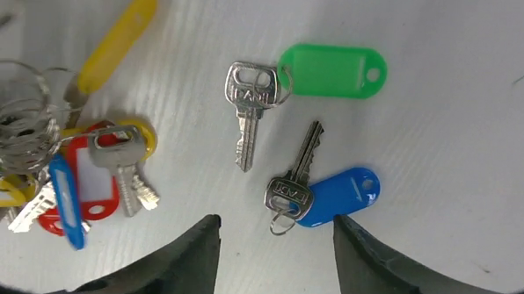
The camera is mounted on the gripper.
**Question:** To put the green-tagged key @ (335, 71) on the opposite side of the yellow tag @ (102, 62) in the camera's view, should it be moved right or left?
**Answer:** left

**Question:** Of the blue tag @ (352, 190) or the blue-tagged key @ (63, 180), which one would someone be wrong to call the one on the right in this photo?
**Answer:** the blue-tagged key

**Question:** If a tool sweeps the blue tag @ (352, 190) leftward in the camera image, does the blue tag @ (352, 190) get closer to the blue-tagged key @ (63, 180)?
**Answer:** yes

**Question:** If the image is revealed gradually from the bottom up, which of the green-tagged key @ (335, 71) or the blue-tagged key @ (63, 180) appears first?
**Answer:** the blue-tagged key

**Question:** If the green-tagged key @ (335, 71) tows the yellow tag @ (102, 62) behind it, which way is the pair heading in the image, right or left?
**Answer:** right

